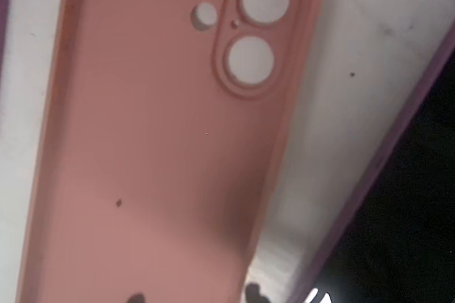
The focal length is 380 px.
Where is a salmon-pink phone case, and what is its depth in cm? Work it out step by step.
Position in the image: (164, 139)
Opposite edges: (42, 134), (271, 190)
Size in the image = sqrt((271 - 42)^2 + (190 - 134)^2) = 236 px
True size ≈ 7.9 cm
Distance from the camera = focal length * true size / size in the image = 380 * 7.9 / 236 = 12.7 cm
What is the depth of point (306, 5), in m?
0.111
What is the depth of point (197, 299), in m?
0.131
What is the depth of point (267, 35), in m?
0.115
